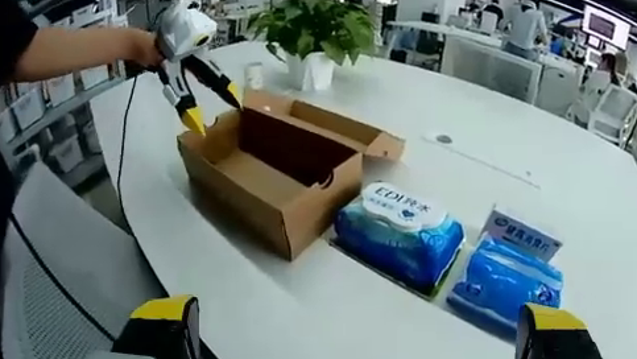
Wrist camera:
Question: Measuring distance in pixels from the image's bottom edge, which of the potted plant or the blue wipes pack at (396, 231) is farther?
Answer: The potted plant.

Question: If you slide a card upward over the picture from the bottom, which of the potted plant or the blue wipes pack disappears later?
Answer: The potted plant.

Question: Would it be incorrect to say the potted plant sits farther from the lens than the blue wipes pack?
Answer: No.

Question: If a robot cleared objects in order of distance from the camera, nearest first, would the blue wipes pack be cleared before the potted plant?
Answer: Yes.

